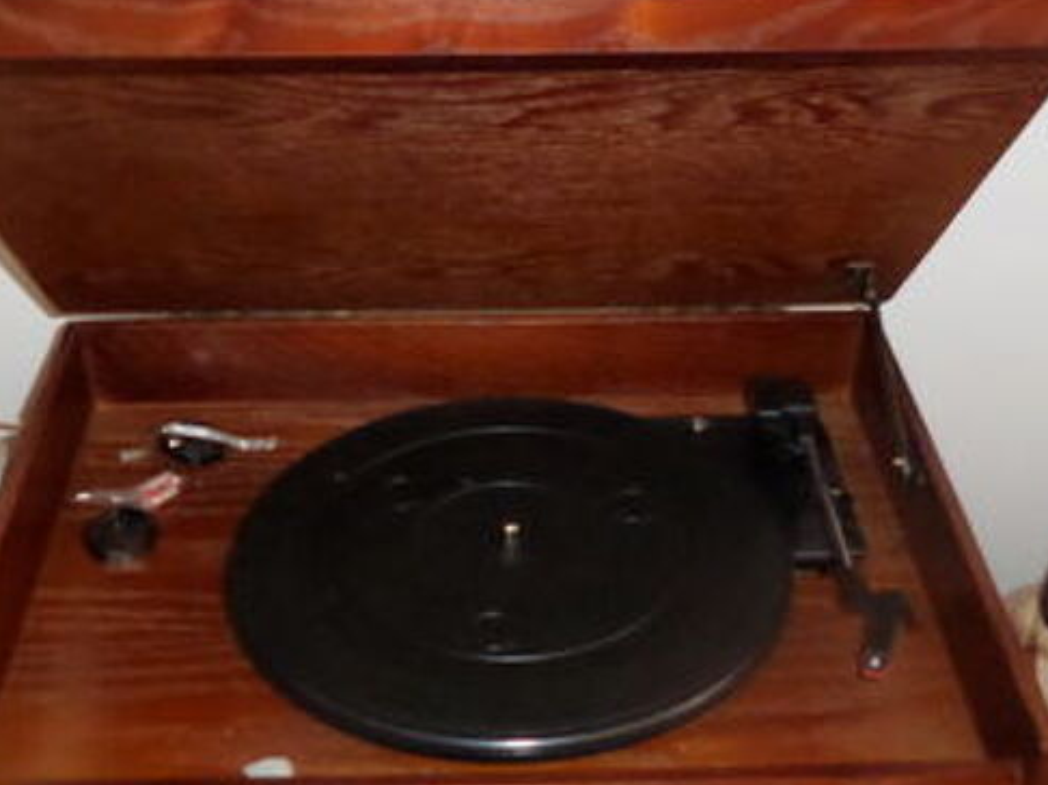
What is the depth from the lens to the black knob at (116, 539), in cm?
77.1
